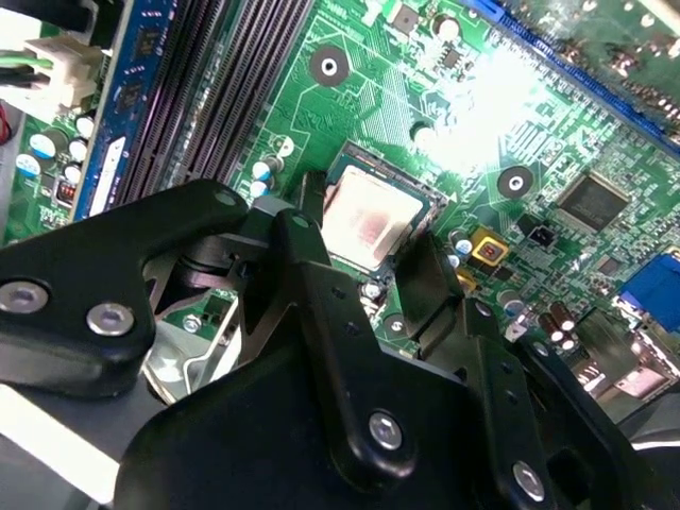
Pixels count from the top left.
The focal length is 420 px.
[request] The cpu at (367, 218): more than 40 centimeters from the lens or not? Write 1 for yes and 0 for no.
[reply] 0
[request] Estimate depth: point (361, 106). Give it in centimetres.
[reply] Approximately 13.6 centimeters.
[request] Would point (142, 238) be farther from the viewpoint than point (584, 307)? Write 1 for yes and 0 for no.
[reply] 0
[request] Hey, which is nearer the camera, point (268, 179) or point (356, 412)?
[reply] Point (356, 412).
[request] Determine the distance from point (18, 251) to the cpu at (367, 218). Give it in centimetres.
[reply] Approximately 10.4 centimeters.
[request] Report the depth value at point (18, 251). Give it in centimetres.
[reply] Approximately 6.6 centimeters.
[request] Determine the distance from point (461, 276) to point (268, 179). Give it in centimetres.
[reply] Approximately 8.1 centimeters.
[request] How far does point (461, 276) lie from the point of view of this shot in centimetres?
[reply] Approximately 16.2 centimeters.
